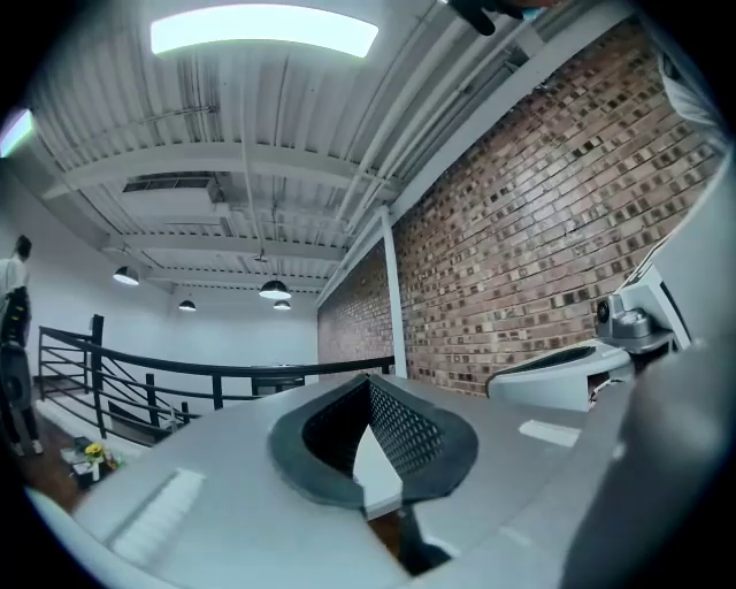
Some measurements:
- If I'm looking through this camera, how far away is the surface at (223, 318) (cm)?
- 476cm
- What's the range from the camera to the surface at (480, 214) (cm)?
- 95cm
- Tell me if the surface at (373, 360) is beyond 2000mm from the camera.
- no
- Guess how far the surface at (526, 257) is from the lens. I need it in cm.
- 70cm
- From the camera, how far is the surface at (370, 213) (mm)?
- 2322mm
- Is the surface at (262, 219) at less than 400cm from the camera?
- yes
